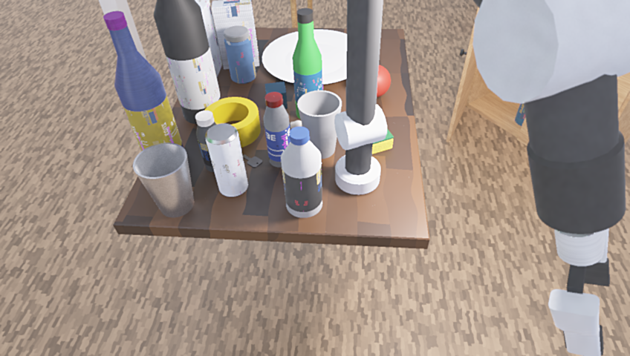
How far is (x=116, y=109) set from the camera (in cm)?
217.9

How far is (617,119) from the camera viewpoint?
0.247m

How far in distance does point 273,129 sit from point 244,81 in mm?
314

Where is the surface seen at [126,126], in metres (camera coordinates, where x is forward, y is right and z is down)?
(2.081, -0.887, -0.243)

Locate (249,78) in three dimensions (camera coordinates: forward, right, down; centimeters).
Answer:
(105.2, -15.7, -23.8)

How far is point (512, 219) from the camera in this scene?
1622 mm

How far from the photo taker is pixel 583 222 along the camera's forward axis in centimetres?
27.6

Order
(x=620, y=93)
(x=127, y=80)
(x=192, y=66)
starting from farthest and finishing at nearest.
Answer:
(x=620, y=93), (x=192, y=66), (x=127, y=80)

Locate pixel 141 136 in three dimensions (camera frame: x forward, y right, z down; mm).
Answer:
(786, -309, -75)

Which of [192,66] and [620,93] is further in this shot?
[620,93]

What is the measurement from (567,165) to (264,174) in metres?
0.634

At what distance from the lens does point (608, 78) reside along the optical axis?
0.230m

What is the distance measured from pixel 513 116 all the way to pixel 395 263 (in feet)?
3.266

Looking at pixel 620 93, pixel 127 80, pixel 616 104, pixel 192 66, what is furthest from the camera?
pixel 620 93

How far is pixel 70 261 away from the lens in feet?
5.086

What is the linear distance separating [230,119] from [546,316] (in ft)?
3.676

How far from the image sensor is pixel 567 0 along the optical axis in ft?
0.667

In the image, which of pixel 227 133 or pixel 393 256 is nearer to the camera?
pixel 227 133

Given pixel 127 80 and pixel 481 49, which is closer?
pixel 481 49

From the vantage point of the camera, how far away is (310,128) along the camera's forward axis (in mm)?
809

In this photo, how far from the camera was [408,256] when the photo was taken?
152.2 centimetres

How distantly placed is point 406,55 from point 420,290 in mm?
748

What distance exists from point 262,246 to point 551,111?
4.566 ft
